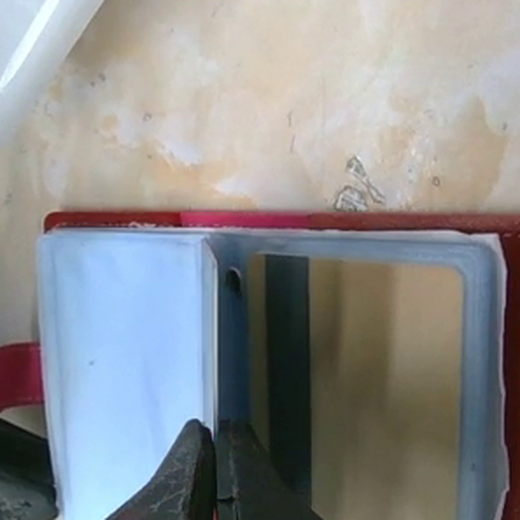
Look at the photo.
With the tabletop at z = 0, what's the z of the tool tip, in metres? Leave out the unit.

0.034

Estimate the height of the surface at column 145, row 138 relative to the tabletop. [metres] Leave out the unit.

0.000

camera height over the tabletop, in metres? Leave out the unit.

0.135

